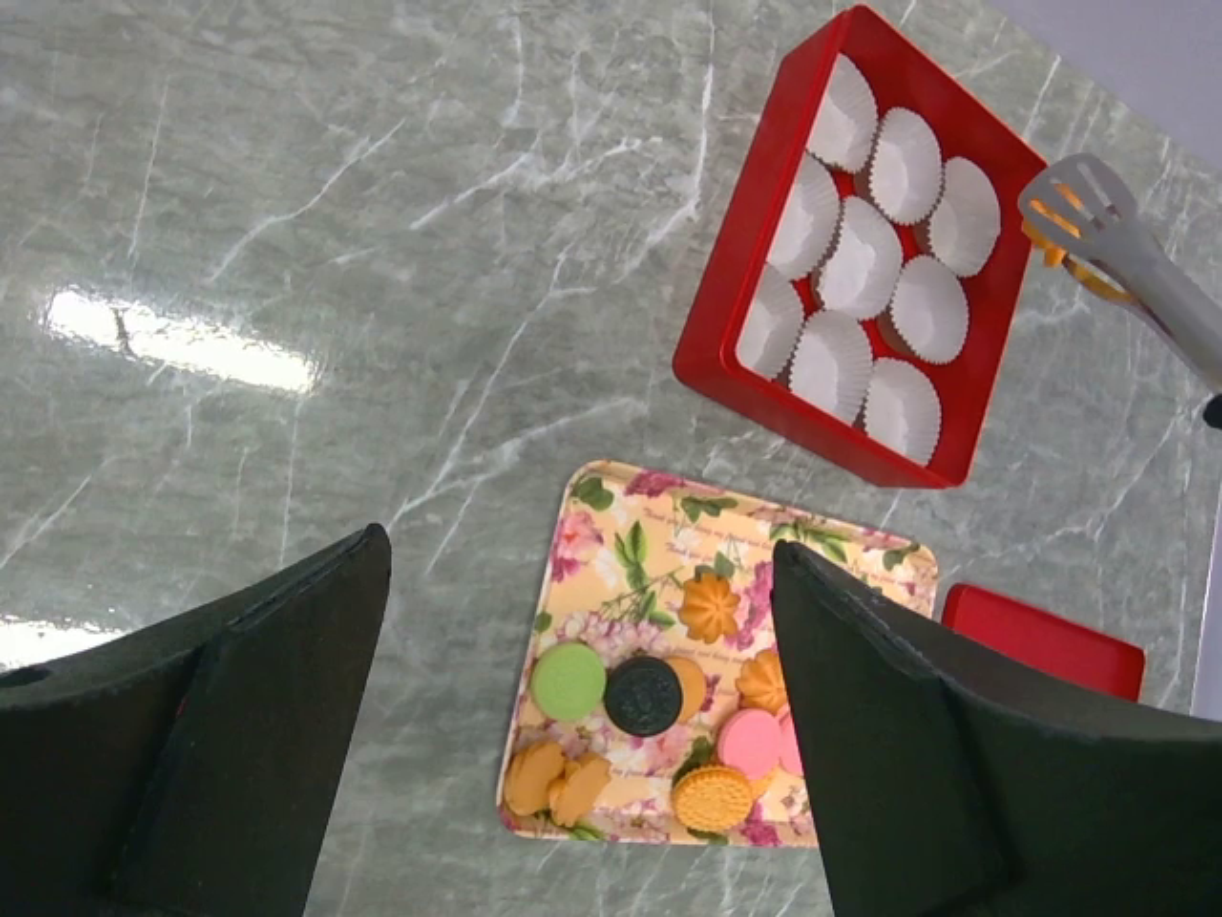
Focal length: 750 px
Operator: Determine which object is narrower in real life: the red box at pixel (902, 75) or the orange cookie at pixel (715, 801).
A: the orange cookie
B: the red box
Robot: A
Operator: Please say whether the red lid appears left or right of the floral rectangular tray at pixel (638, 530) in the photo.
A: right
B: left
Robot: A
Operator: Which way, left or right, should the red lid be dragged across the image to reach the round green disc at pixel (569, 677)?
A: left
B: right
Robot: A
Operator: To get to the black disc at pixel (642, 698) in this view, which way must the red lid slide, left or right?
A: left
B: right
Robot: A
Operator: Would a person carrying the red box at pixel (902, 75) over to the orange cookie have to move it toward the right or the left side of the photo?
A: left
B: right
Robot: A
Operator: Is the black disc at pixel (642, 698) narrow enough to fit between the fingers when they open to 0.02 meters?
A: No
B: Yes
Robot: A
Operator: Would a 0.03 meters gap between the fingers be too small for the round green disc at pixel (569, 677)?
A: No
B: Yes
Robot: B
